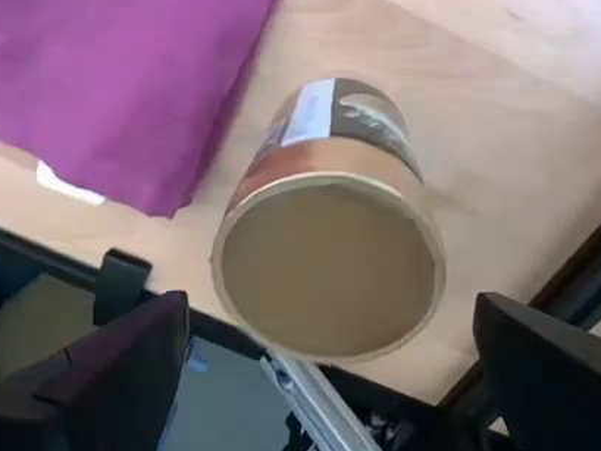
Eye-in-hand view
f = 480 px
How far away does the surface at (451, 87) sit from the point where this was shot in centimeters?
20.1
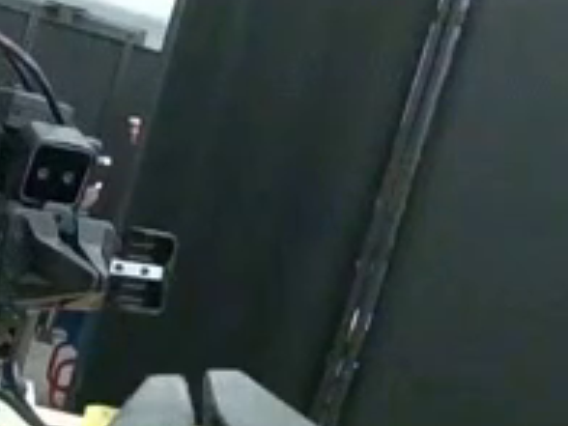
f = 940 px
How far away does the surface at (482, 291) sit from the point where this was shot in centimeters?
151.2
